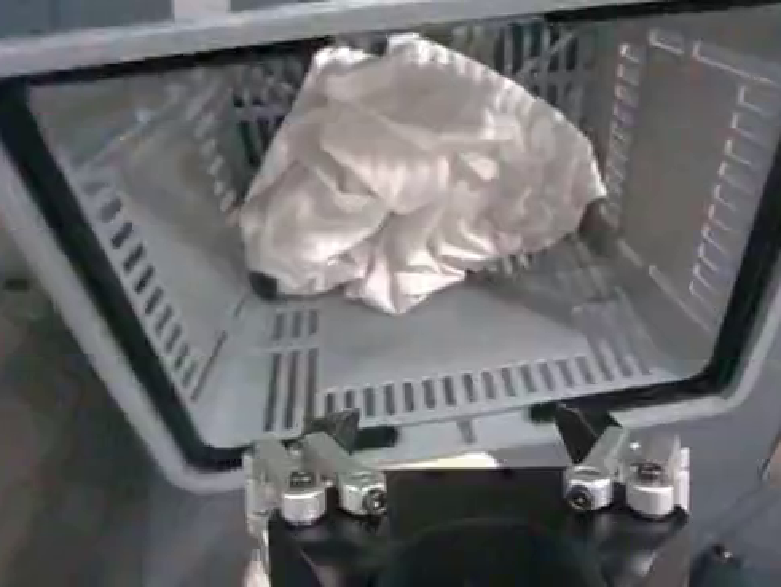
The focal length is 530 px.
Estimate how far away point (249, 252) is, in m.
0.477
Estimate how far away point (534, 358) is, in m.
0.454
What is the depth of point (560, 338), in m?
0.471
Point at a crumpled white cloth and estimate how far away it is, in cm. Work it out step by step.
Location: (408, 168)
Endpoints: (369, 305), (489, 69)
Span in pixels = sqrt((489 - 369)^2 + (305 - 69)^2) = 265 px
True span: about 23.4 cm
Distance from the camera = focal length * true span / span in pixels = 530 * 23.4 / 265 = 46.8 cm
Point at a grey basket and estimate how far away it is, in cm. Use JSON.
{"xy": [120, 271], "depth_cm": 32.5}
